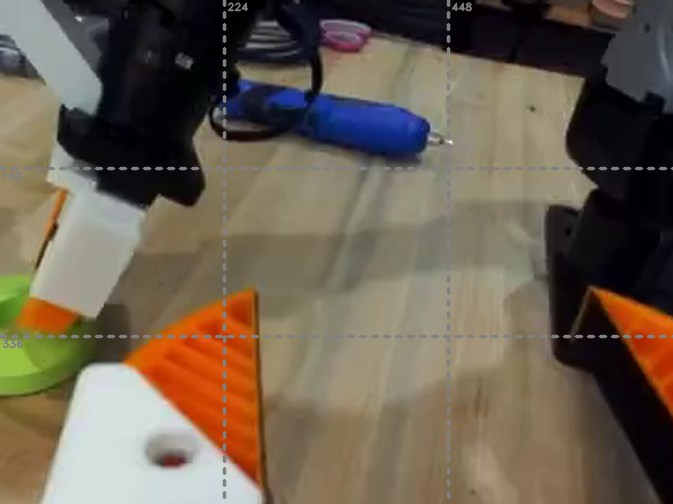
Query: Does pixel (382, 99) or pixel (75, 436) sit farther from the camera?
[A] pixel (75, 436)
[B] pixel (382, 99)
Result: [B] pixel (382, 99)
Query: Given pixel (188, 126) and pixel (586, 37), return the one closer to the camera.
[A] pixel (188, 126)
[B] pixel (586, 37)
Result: [A] pixel (188, 126)
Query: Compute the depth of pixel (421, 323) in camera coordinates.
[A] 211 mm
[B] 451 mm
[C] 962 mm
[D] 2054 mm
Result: [B] 451 mm
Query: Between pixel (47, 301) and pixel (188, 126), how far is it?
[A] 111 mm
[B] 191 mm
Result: [A] 111 mm
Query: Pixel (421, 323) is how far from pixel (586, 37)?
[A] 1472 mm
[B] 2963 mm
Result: [A] 1472 mm
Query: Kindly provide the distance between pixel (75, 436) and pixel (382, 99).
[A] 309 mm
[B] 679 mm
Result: [B] 679 mm
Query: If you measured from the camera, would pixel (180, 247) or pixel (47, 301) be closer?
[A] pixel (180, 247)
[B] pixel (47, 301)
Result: [B] pixel (47, 301)
